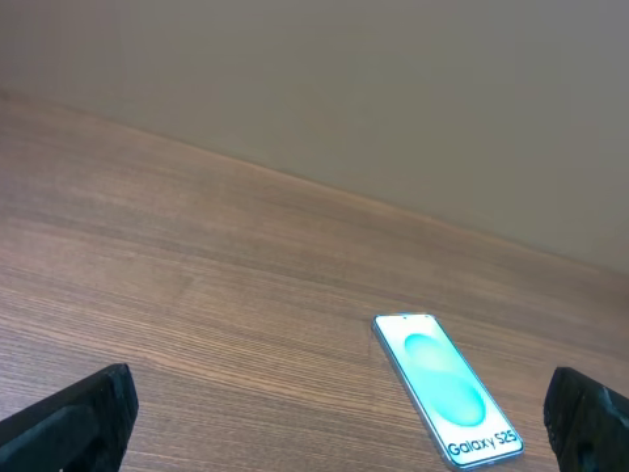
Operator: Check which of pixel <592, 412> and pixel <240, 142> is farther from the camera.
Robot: pixel <240, 142>
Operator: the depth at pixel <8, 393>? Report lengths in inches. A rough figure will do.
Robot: 10 inches
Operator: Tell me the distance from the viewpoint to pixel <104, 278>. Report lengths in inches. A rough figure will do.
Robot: 14 inches
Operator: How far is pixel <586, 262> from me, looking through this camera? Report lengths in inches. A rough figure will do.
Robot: 26 inches
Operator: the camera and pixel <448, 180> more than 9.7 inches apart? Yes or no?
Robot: yes
